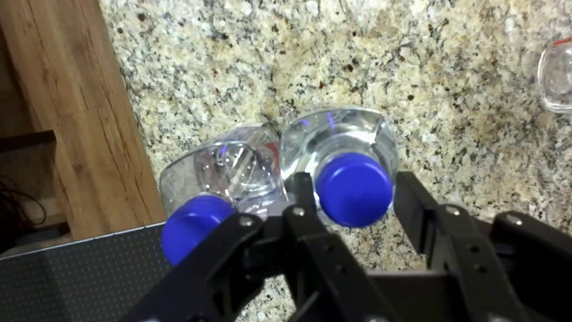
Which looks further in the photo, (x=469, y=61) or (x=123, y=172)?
(x=123, y=172)

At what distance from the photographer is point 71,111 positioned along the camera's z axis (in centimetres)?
117.8

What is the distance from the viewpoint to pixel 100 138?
1.194 m

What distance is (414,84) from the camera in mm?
305

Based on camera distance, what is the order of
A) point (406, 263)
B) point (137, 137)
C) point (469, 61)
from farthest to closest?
point (137, 137) → point (406, 263) → point (469, 61)

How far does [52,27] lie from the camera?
1.125 m

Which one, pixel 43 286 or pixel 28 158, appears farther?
pixel 43 286

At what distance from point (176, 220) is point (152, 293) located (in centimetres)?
5.7

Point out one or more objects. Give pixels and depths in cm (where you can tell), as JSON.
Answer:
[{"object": "clear bottle", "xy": [336, 126]}, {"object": "speckled counter", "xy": [195, 70], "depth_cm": 30.8}]

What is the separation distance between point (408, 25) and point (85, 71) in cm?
114.9

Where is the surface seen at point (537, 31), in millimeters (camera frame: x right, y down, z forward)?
(212, -109, 293)

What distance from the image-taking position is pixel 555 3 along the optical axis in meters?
0.289

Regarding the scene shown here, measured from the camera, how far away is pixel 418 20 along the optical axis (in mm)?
294

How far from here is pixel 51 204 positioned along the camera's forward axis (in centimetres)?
125.1

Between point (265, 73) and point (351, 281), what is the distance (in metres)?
0.250

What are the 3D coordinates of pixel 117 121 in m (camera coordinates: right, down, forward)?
(-0.557, -0.131, 1.181)

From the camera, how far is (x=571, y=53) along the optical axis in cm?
28.1
